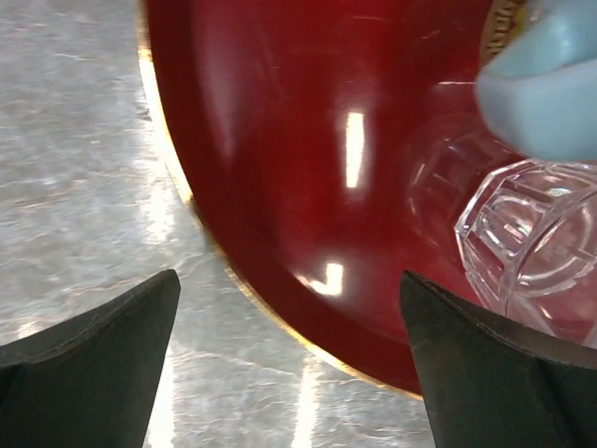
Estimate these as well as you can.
What is the distance between the camera and the spot at (390,230)?
Answer: Roughly 169 mm.
Please identify which of the spot at (91,38) and the spot at (440,314) is nearest the camera.
Answer: Closer: the spot at (440,314)
What's the camera's distance to the spot at (441,45)?
Answer: Estimated at 145 mm.
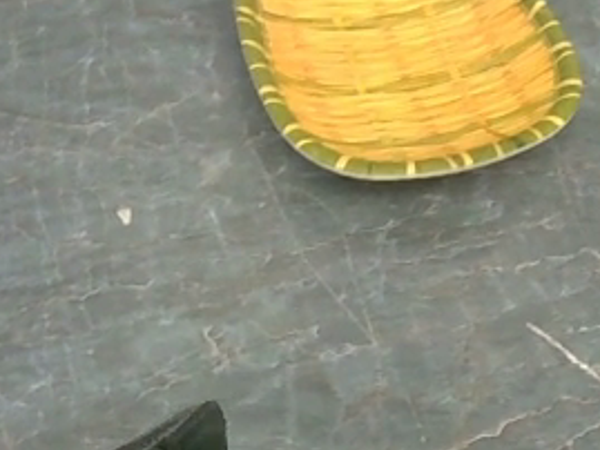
What is the distance between the camera and the spot at (217,72)?
Answer: Roughly 496 mm.
What's the camera's distance to the spot at (215,201)?
Answer: Estimated at 448 mm.
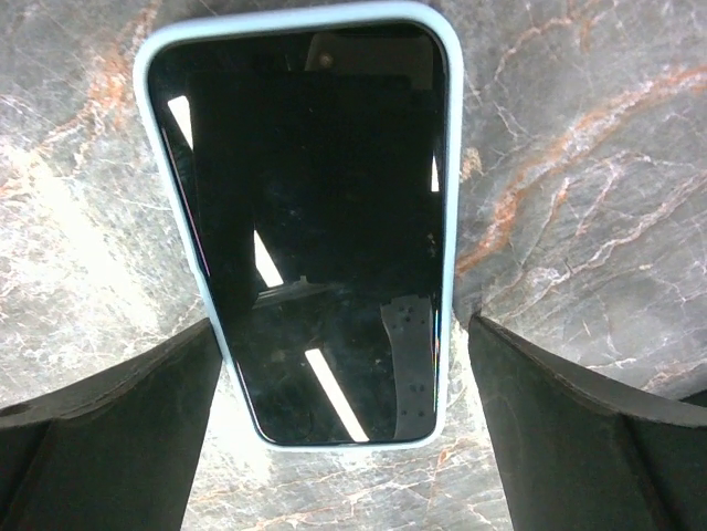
What is the distance between the camera and the spot at (637,56)?
Answer: Roughly 105 mm.
What's the camera's distance to the pale-blue case located at (454,166)?
Answer: Estimated at 109 mm.
